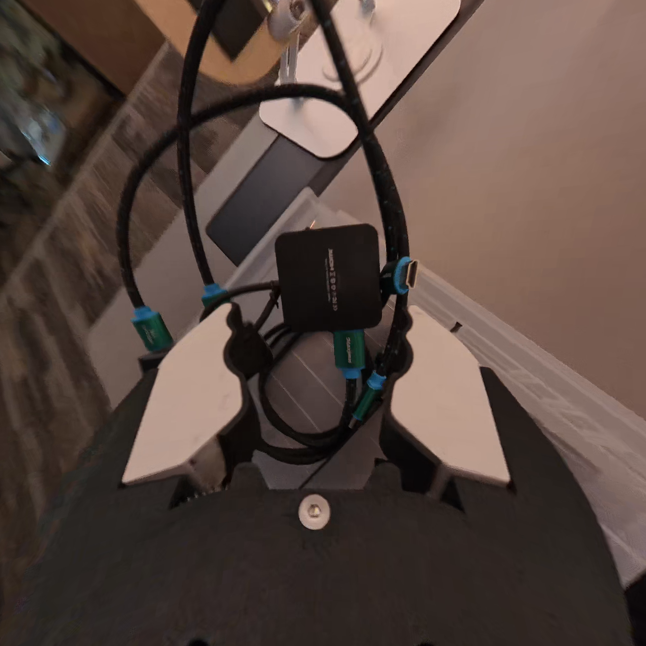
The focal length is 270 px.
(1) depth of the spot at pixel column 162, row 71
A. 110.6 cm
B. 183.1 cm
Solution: B.
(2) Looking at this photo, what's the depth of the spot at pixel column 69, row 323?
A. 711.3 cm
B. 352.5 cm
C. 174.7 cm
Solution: C.
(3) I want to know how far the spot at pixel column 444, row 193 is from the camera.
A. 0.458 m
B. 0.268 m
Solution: B.
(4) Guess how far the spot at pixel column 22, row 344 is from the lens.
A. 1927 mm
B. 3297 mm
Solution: A.
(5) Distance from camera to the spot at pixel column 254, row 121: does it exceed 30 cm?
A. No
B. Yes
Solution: B.
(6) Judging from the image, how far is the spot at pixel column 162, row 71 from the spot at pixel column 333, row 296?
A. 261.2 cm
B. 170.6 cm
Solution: A.
